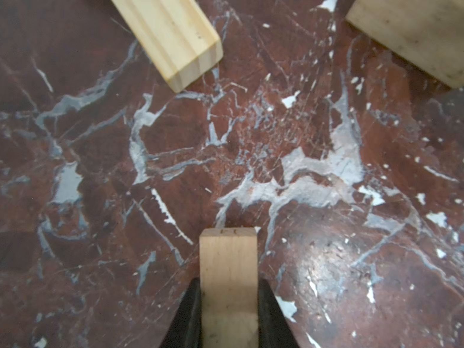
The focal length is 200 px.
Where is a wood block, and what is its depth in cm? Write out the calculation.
Pixel: (227, 246)
Opposite edges: (201, 293), (257, 292)
Apparent size = √((257 − 201)² + (293 − 292)²) = 56 px
Actual size ≈ 2.3 cm
Depth = focal length × actual size / apparent size = 200 × 2.3 / 56 = 8.2 cm
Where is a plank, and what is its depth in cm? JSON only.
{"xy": [459, 39], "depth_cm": 7.7}
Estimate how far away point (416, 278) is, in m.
0.096
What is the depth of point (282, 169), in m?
0.098
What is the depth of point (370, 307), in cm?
9.7
